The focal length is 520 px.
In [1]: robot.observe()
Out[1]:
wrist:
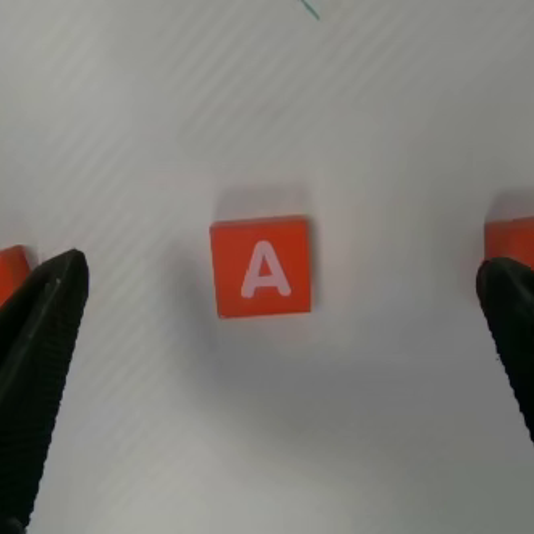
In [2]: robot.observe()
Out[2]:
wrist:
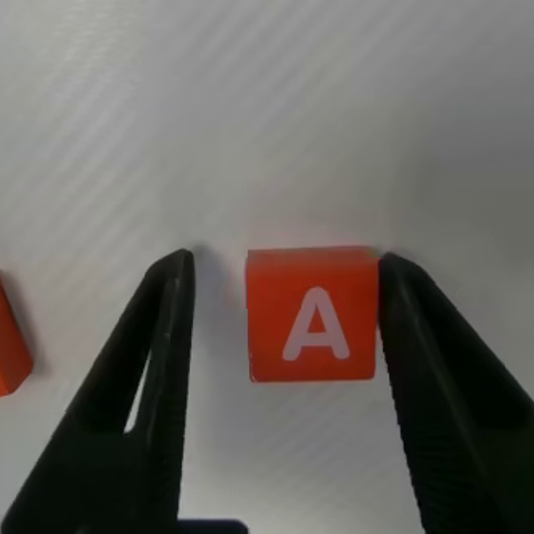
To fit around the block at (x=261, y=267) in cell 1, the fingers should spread 1.2 inches.
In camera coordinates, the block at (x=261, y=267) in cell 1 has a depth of 6.3 inches.
